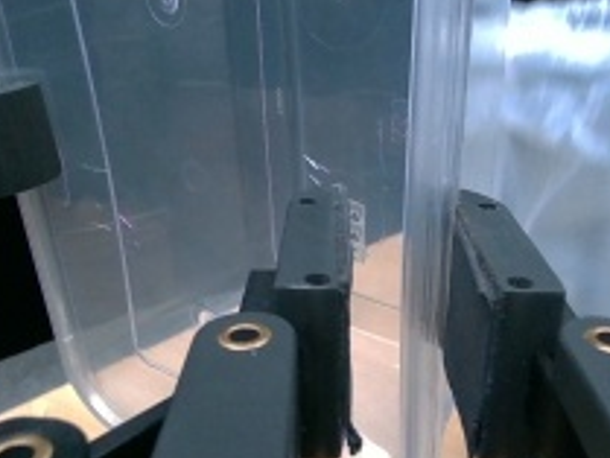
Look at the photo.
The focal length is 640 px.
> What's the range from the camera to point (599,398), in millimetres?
60 millimetres.
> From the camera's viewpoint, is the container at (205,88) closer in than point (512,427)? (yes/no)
No.
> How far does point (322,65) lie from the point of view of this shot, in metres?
0.152 metres.
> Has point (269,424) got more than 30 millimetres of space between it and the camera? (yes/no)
Yes.
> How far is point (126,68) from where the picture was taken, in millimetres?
160 millimetres.
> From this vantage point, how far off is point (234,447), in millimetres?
53 millimetres.
